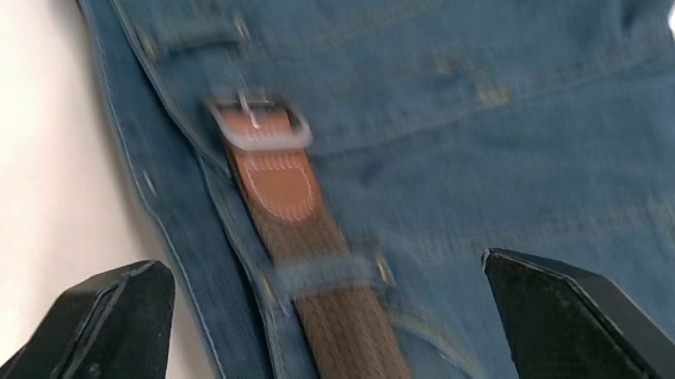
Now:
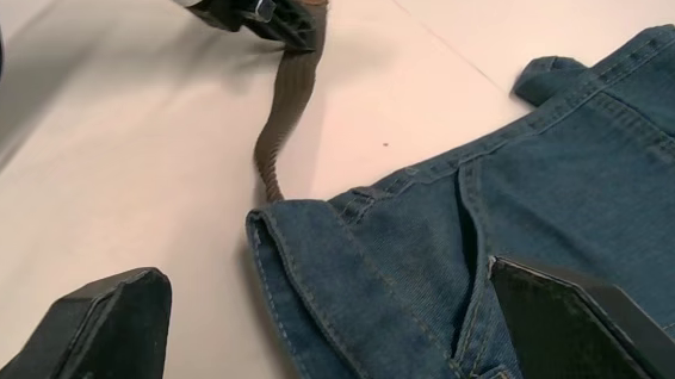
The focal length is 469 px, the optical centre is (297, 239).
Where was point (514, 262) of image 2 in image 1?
on the gripper
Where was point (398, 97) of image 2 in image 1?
out of view
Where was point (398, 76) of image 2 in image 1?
out of view
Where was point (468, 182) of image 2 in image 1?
out of view
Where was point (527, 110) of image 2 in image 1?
out of view
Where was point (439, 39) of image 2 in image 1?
out of view
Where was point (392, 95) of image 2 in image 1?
out of view
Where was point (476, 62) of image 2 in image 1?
out of view
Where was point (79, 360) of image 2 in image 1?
on the gripper
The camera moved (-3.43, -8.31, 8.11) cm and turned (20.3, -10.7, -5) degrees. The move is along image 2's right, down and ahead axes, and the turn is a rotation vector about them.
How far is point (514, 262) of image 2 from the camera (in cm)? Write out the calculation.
In image 1: it moves with the camera, so can't triangulate
Depth by eye ≈ 9.3 cm
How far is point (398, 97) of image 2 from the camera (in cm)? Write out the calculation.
In image 1: out of view, so can't triangulate
Depth by eye ≈ 31.0 cm
